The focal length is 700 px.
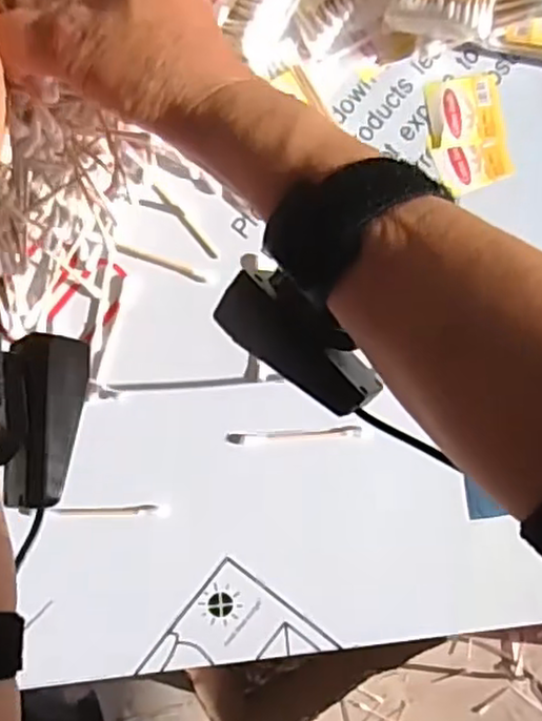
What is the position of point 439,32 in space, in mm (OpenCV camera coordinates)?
(94, -180, 392)

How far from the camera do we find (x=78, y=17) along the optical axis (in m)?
0.269

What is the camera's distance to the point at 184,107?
0.263 metres

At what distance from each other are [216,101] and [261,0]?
0.167m

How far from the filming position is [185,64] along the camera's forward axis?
0.262 m

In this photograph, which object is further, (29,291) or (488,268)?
(29,291)

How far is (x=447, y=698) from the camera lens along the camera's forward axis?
32.12 inches

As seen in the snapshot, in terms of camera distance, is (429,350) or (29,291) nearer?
(429,350)

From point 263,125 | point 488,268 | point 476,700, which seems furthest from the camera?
point 476,700

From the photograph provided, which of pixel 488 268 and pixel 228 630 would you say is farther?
pixel 228 630

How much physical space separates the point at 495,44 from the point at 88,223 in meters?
0.254

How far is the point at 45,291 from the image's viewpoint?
0.408 metres

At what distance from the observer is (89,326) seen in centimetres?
40.7

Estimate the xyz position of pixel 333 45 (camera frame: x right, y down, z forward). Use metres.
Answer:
(0.037, -0.181, 0.415)

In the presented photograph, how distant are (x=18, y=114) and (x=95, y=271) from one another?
103mm

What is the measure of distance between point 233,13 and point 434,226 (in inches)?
9.25

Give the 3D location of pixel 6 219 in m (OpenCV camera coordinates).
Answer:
(-0.135, -0.072, 0.381)

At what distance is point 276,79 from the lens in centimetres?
39.7

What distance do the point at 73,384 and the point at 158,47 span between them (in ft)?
0.444

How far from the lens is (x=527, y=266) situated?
204mm

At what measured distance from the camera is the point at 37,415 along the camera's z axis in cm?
28.8

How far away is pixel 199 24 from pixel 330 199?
97 mm

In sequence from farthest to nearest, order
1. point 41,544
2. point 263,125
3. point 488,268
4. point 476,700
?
point 476,700 > point 41,544 > point 263,125 > point 488,268
